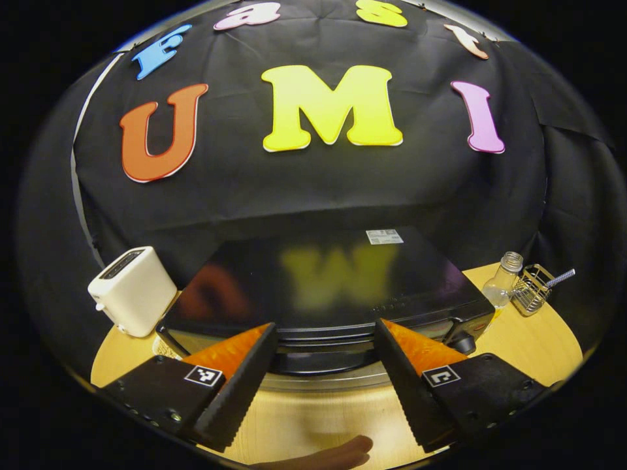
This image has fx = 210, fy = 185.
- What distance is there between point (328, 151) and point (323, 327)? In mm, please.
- Approximately 386 mm
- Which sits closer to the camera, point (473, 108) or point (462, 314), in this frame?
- Point (462, 314)
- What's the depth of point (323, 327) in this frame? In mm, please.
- Approximately 134 mm
